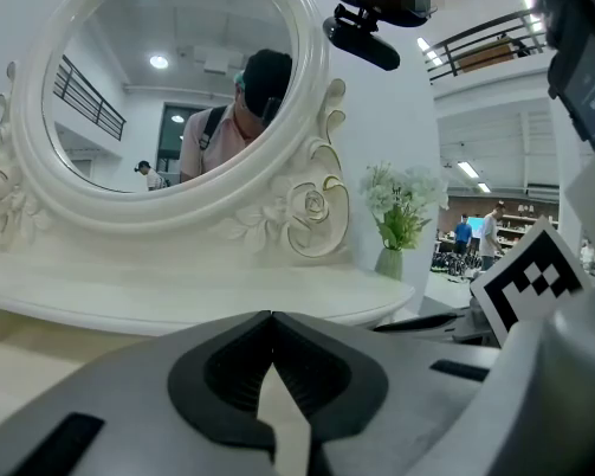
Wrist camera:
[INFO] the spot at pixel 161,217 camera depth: 17.1 cm
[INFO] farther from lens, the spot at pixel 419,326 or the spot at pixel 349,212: the spot at pixel 349,212
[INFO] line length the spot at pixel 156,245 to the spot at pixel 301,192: 20.8 cm
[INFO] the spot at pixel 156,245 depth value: 18.3 cm
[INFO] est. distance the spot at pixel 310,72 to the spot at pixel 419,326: 38.3 cm
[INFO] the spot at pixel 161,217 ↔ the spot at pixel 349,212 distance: 28.2 cm
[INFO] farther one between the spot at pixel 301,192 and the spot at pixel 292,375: the spot at pixel 301,192
